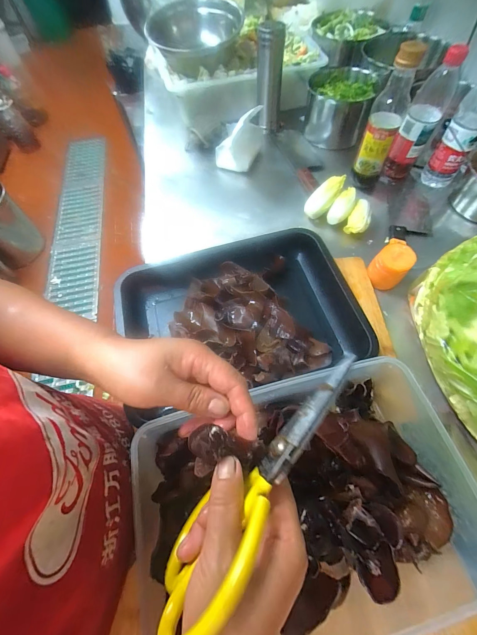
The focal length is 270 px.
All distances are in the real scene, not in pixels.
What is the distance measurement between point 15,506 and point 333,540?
0.297 m

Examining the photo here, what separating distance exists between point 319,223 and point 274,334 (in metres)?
0.323

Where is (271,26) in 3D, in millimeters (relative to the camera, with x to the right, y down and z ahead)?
(73, -656, 617)

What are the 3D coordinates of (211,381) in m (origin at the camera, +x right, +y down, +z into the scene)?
(-0.021, 0.050, 0.215)

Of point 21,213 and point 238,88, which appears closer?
point 238,88

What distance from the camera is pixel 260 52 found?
65.5 cm

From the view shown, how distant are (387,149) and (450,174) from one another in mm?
176

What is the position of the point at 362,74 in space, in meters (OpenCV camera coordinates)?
(0.319, -0.626, 0.706)

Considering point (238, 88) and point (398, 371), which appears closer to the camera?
point (398, 371)

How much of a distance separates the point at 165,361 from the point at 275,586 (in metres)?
0.151

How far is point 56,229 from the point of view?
5.466ft

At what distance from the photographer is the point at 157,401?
0.204 m

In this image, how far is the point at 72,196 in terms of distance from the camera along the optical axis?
1.839 metres

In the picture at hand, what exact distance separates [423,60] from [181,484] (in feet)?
3.336

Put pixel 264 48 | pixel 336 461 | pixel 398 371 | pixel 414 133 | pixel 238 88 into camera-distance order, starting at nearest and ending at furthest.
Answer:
pixel 336 461
pixel 398 371
pixel 414 133
pixel 264 48
pixel 238 88

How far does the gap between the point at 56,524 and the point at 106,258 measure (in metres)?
1.876

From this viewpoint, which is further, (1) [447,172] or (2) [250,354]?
(1) [447,172]

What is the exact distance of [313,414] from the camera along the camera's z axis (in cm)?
20.1

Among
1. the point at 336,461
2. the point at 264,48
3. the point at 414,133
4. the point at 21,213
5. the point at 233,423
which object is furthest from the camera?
the point at 21,213

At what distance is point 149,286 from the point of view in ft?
1.527

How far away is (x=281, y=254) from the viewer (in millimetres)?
470

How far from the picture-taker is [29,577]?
6.34 inches

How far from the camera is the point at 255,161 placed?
28.03 inches
